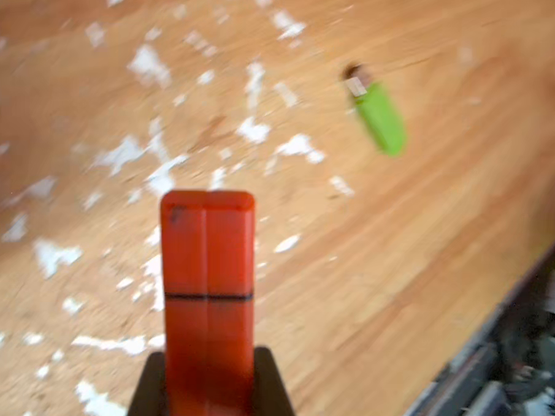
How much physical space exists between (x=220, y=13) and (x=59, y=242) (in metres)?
0.117

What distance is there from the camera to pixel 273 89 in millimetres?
204

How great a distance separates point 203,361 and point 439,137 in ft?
0.845

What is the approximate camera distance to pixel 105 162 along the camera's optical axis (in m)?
0.155

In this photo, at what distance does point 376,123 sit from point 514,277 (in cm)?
21.0

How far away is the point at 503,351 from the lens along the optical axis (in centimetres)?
36.7

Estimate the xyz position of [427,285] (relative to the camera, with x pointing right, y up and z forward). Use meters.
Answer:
(0.096, -0.045, 0.304)

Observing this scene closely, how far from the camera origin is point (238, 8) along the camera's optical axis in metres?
0.185

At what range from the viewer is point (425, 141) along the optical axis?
0.945ft

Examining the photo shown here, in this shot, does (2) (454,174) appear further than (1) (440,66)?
Yes

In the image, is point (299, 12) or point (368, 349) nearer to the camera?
point (299, 12)

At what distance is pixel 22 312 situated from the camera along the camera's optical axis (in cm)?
14.4

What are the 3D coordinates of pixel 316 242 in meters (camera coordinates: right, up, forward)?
(0.019, -0.016, 0.234)

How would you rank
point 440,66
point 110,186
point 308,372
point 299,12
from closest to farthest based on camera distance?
point 110,186, point 299,12, point 308,372, point 440,66

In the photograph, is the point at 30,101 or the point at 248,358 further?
the point at 30,101

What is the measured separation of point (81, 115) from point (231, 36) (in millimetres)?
79

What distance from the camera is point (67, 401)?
0.522ft

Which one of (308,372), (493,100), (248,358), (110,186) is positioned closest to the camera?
(248,358)

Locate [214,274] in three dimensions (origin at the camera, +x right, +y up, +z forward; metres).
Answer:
(-0.012, -0.011, 0.079)

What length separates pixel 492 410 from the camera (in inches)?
14.75

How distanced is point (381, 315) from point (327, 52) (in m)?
0.152

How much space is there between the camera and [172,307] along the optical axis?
80 mm

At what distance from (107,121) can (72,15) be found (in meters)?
0.040
